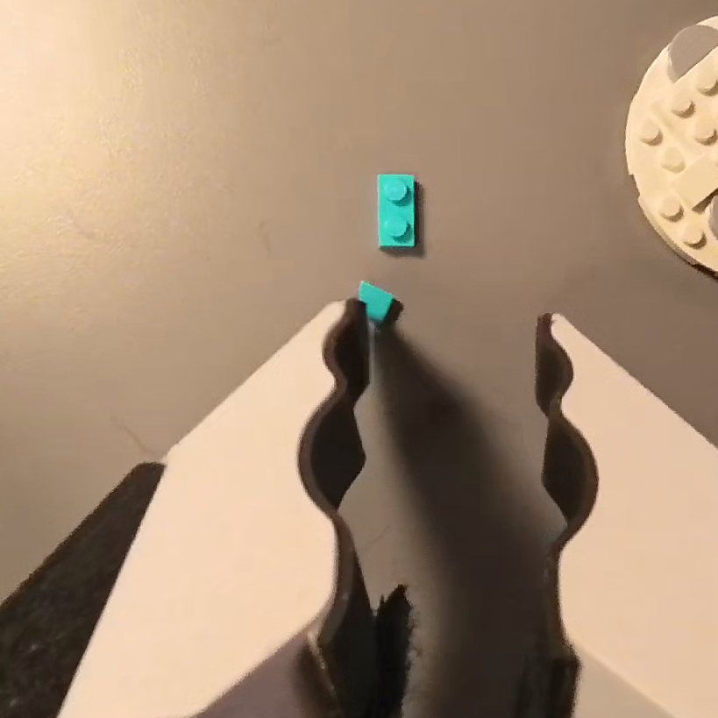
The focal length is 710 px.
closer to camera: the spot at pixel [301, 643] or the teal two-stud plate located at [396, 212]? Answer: The spot at pixel [301, 643].
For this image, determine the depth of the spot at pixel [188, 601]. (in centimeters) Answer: 7.7 centimeters or so.
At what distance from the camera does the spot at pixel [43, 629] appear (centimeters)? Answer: 7.5 centimeters or so.
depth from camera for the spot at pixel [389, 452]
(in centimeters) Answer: It's roughly 15.8 centimeters from the lens.
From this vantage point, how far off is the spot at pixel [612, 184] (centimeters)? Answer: 16.0 centimeters, roughly.
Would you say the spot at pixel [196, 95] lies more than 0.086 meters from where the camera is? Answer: Yep.
